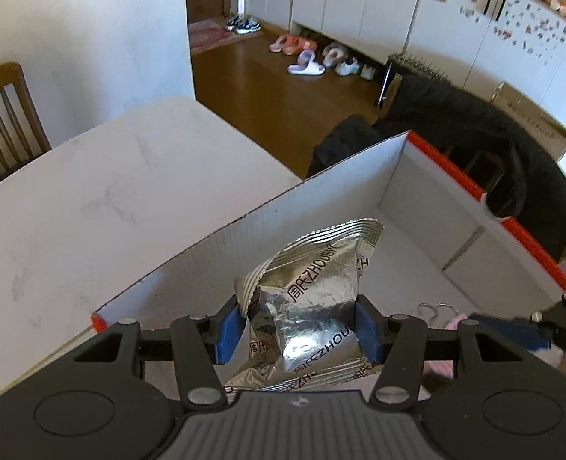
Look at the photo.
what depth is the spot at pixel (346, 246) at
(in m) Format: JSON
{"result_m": 0.148}
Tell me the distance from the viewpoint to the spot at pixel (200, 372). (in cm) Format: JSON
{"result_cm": 7.0}
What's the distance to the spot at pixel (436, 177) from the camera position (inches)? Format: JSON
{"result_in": 9.8}
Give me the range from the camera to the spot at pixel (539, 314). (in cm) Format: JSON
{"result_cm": 13.3}
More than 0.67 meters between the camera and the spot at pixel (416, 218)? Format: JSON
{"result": false}
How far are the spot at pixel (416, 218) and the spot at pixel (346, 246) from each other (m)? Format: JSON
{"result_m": 0.179}
